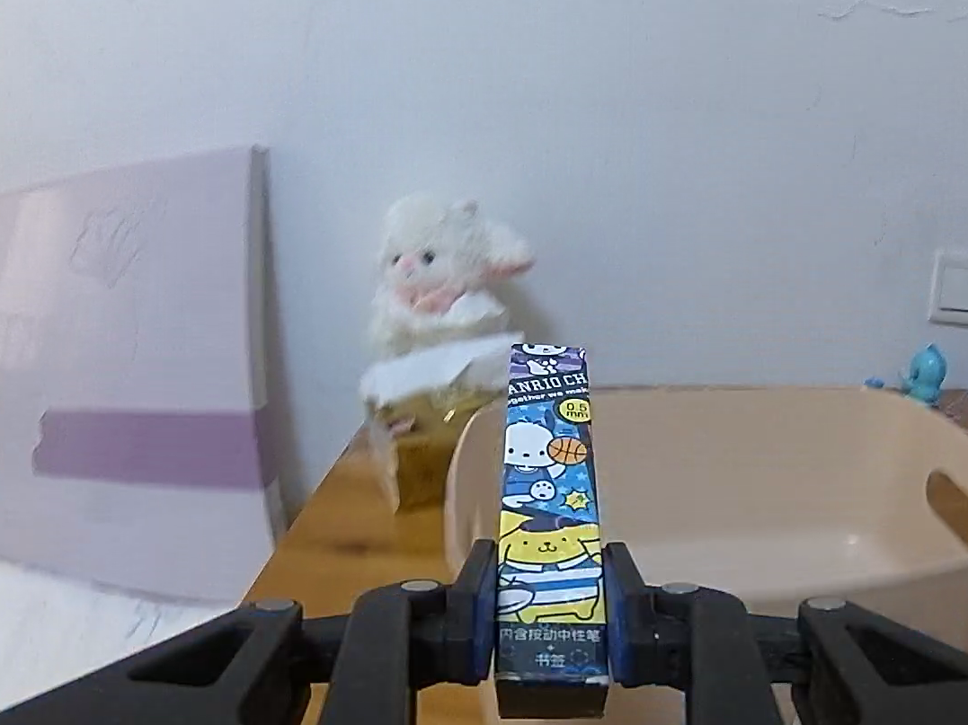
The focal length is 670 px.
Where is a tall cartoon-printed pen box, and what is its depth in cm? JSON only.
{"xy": [553, 672], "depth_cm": 11.1}
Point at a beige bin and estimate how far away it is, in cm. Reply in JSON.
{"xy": [777, 498], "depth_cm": 45.1}
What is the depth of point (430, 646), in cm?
9.7
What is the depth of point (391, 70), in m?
0.658
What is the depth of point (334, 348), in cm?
77.1
